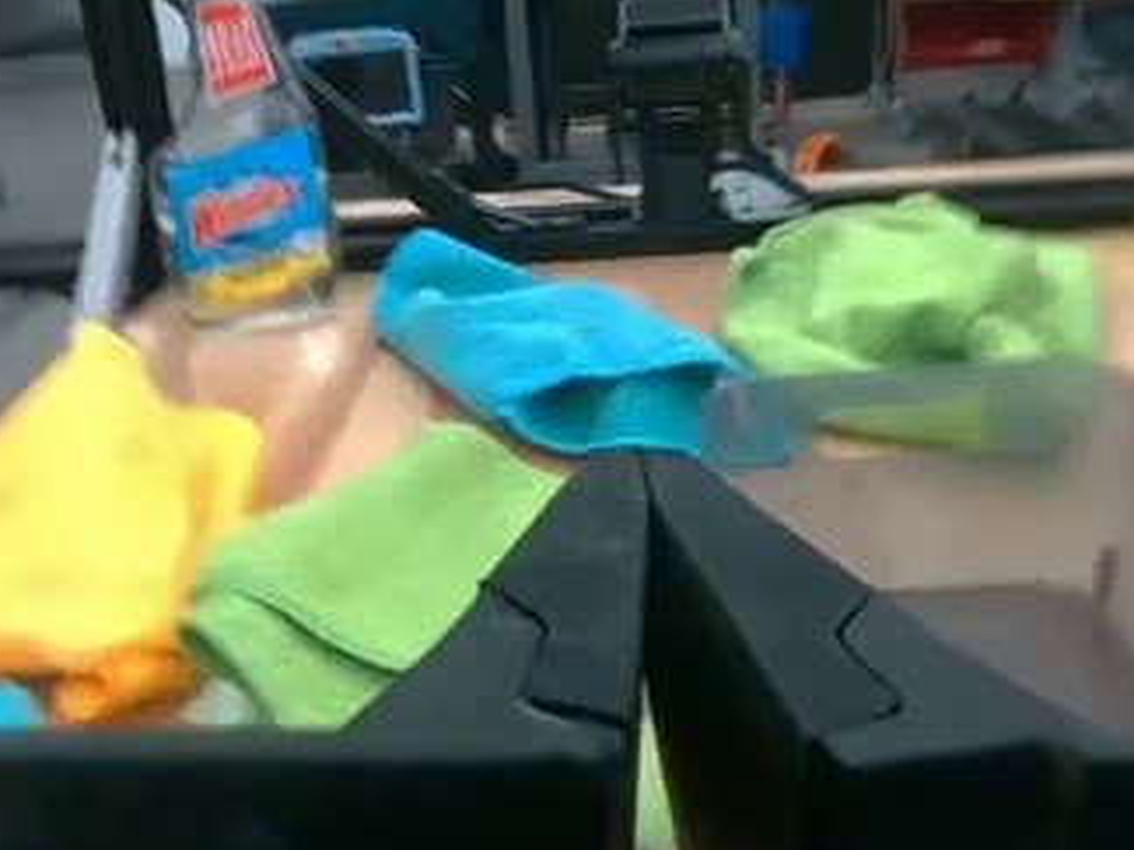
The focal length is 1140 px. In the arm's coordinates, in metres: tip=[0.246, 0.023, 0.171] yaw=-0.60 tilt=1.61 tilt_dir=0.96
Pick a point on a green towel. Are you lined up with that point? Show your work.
Green towel: at (334, 589)
Going straight down, the gripper lands: below the image
Gap right in the image ≈ -0.096 m
Gap up in the image ≈ 0.216 m
Image right, in the arm's axes = (cos(yaw), sin(yaw)) = (cos(-0.60), sin(-0.60)) = (0.825, -0.565)
Image up, in the arm's axes = (-sin(yaw), cos(yaw)) = (0.565, 0.825)
Move = gap right × image right + gap up × image up = -0.096 × (0.825, -0.565) + 0.216 × (0.565, 0.825) = (0.043, 0.232) m
Target = tip + move = (0.246, 0.023) + (0.043, 0.232) = (0.289, 0.255) m
Length of the move = √(0.043² + 0.232²) = 0.236 m
Lined up (within 0.02 m)? 0.236 ≥ 0.02, so no
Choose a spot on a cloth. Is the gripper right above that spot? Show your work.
Cloth: at (551, 355)
Going straight down, the gripper lands: below the image
Gap right in the image ≈ -0.023 m
Gap up in the image ≈ 0.390 m
Image right, in the arm's axes = (cos(yaw), sin(yaw)) = (cos(-0.60), sin(-0.60)) = (0.825, -0.565)
Image up, in the arm's axes = (-sin(yaw), cos(yaw)) = (0.565, 0.825)
Move = gap right × image right + gap up × image up = -0.023 × (0.825, -0.565) + 0.390 × (0.565, 0.825) = (0.201, 0.335) m
Target = tip + move = (0.246, 0.023) + (0.201, 0.335) = (0.447, 0.358) m
Length of the move = √(0.201² + 0.335²) = 0.391 m
Lined up (within 0.02 m)? 0.391 ≥ 0.02, so no
